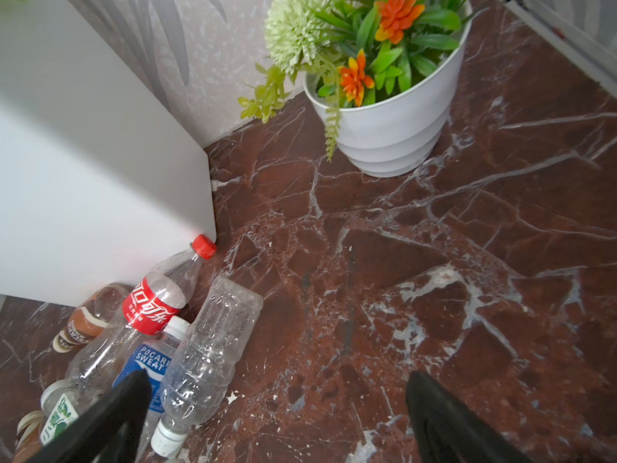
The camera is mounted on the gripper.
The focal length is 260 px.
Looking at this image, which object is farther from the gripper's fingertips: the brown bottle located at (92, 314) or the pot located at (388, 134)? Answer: the brown bottle
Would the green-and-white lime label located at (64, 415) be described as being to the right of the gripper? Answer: no
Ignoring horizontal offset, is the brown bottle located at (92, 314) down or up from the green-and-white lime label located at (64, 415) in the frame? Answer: up
